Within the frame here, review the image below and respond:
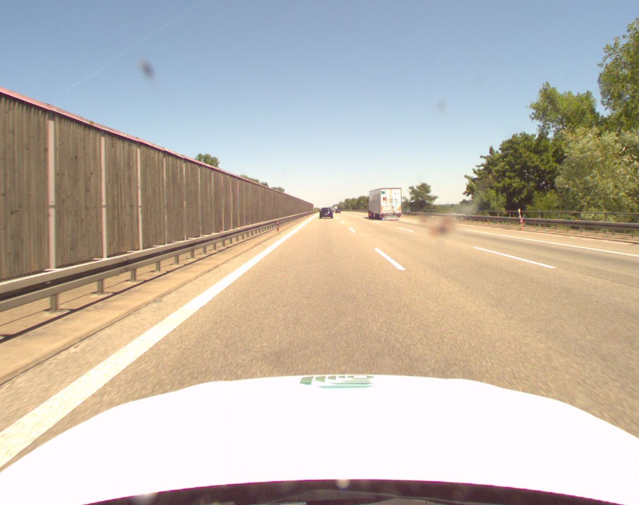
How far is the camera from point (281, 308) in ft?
23.5

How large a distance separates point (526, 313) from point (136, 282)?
7067 millimetres

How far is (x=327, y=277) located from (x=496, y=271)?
13.0 ft

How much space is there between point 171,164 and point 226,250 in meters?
3.48

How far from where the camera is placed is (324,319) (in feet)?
20.9

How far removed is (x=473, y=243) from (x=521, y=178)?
2872 cm

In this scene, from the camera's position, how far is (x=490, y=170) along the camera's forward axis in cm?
5283

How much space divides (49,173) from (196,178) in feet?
31.2

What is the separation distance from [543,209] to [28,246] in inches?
1370

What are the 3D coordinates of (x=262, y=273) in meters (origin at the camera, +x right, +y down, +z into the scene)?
(-1.33, 0.45, 10.95)

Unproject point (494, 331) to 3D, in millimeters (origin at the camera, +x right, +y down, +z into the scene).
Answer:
(2105, 918, 5554)

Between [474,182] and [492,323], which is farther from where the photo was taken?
[474,182]

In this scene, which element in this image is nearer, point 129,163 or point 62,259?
point 62,259

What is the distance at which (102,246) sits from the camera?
34.1 ft

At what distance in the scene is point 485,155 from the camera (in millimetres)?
54397

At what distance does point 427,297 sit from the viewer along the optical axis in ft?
25.2

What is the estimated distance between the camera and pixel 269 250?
653 inches

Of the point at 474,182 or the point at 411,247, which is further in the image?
the point at 474,182

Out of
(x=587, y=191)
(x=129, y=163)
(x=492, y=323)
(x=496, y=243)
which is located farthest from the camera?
(x=587, y=191)

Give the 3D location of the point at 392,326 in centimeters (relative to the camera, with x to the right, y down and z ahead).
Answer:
(93, 91, 590)

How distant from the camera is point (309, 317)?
21.3 feet

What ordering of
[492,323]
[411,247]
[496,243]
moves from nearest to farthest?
[492,323] < [411,247] < [496,243]

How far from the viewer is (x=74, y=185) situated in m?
9.10
